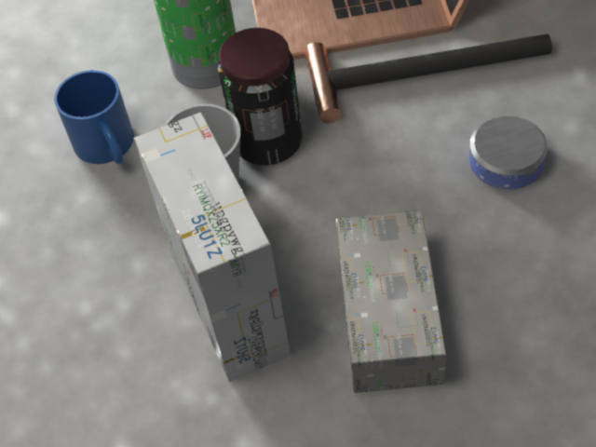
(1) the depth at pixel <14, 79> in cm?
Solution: 131.0 cm
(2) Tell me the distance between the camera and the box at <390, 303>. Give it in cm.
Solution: 100.6 cm
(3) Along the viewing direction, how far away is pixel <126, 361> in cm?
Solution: 106.7 cm
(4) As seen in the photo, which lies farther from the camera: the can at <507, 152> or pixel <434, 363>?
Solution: the can at <507, 152>
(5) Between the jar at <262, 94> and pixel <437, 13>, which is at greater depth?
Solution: pixel <437, 13>
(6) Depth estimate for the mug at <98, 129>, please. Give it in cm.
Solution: 117.2 cm
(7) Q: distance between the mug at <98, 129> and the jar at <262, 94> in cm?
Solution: 20.7 cm
